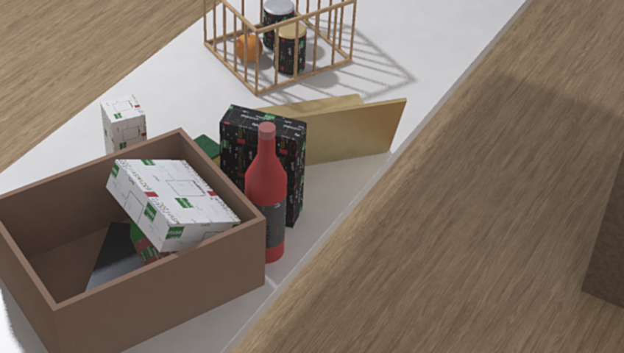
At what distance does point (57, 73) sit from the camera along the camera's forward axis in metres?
3.669

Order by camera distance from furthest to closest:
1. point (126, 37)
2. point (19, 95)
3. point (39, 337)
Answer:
point (126, 37) > point (19, 95) > point (39, 337)

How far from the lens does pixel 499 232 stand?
10.403 feet

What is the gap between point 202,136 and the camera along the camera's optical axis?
2253mm

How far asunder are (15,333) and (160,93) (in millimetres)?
730

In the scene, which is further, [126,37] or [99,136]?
[126,37]

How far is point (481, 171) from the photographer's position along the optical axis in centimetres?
337.5

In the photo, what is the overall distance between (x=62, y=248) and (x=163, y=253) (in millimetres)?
245

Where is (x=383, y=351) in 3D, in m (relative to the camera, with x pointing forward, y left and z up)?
(2.810, -0.189, -0.460)

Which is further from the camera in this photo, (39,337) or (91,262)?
(91,262)

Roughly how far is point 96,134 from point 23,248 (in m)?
0.388

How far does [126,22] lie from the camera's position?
3922mm

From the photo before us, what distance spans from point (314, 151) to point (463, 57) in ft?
1.854

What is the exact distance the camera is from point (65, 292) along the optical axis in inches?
76.36

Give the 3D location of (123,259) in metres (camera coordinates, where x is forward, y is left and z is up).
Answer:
(1.963, 0.347, -0.152)

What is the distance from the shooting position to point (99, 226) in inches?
80.99

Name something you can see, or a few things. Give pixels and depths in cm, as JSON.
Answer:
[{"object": "can", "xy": [290, 48], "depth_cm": 242.3}]

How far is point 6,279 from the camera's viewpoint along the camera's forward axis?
1917 mm
